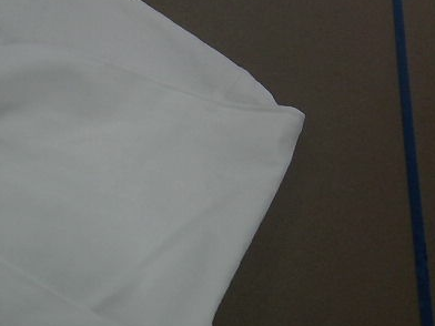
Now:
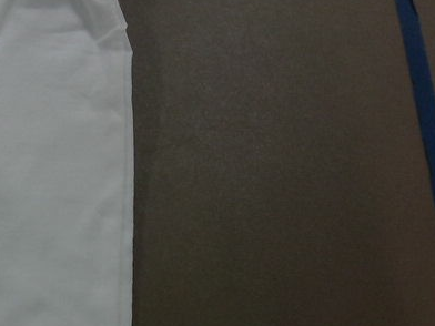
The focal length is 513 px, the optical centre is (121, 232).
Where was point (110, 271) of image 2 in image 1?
out of view
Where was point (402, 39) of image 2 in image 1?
out of view
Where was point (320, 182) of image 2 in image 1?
out of view
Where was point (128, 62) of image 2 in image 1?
out of view
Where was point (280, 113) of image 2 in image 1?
out of view
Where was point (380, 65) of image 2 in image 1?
out of view
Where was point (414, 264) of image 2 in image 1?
out of view
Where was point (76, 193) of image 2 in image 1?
out of view
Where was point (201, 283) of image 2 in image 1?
out of view
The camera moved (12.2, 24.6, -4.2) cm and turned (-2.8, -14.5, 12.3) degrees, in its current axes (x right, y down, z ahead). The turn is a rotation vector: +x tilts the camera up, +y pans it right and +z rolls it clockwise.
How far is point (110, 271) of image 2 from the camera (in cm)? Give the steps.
Same point in image 1: out of view, so can't triangulate
Depth ≈ 20.8 cm
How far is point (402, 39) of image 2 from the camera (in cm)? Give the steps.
Same point in image 1: out of view, so can't triangulate
Depth ≈ 24.6 cm
